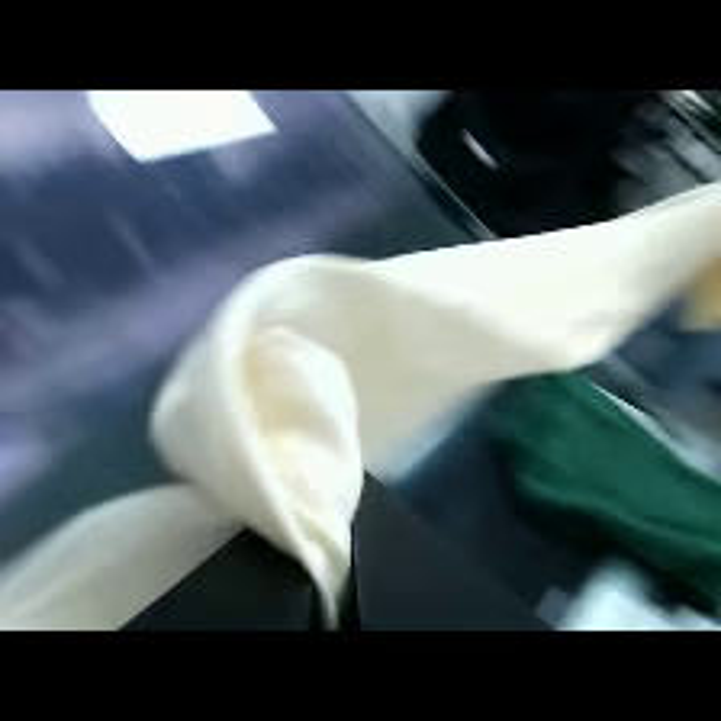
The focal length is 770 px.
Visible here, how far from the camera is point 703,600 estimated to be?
93.0cm

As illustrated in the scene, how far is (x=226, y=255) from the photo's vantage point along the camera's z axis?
886mm

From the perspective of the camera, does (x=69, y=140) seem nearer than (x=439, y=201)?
Yes

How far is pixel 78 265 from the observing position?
2.540 feet

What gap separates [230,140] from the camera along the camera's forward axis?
1017 mm

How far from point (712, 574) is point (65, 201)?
0.860m

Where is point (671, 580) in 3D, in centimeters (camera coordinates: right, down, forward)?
(40.7, 25.3, 93.8)

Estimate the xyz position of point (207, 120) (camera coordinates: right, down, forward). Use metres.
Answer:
(-0.169, -0.334, 1.020)

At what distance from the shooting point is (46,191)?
80.7cm

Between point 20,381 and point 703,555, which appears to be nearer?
point 20,381

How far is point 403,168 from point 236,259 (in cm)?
41.9

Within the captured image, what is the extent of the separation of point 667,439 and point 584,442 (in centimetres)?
20.7

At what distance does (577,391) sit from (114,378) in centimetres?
60.3

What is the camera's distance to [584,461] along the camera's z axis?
961 mm

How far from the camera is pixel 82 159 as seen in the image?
2.827ft

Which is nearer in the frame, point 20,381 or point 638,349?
point 20,381

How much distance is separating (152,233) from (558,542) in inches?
22.98

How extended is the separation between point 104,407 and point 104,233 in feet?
0.692

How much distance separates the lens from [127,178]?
0.878 metres

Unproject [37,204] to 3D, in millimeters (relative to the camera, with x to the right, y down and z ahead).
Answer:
(-306, -173, 792)

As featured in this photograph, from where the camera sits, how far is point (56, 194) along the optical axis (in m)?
0.812
